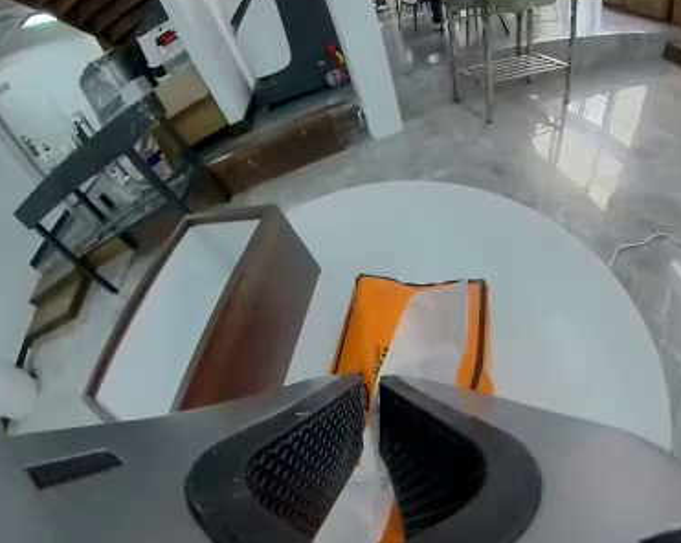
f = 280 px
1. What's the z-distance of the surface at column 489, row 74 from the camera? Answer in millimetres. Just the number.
1123
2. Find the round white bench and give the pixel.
column 569, row 318
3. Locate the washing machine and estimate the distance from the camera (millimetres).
No washing machine in this image.
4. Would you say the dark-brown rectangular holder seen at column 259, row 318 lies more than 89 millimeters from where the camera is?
Yes.
